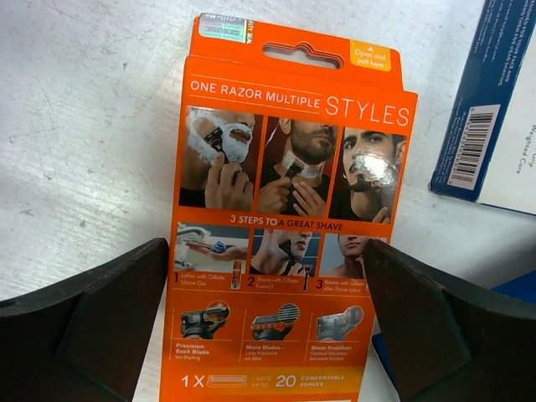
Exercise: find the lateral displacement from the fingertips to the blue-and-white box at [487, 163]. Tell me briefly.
Looks like 4 inches to the right.
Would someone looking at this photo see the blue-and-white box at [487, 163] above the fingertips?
Yep.
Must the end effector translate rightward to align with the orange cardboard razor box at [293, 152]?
yep
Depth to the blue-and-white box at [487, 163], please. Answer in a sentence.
It's about 6 inches away.
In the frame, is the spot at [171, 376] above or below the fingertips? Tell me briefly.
The spot at [171, 376] appears below the fingertips in the frame.
